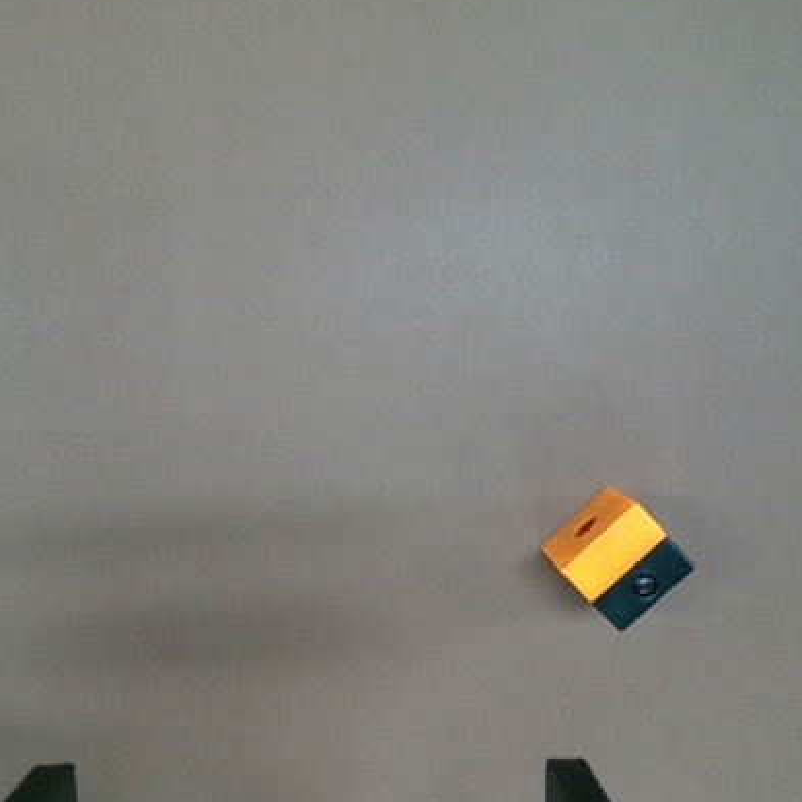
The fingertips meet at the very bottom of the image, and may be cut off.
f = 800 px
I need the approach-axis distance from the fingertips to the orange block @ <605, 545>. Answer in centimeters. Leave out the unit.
39.4
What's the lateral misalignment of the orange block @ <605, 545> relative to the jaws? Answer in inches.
7.2 to the right
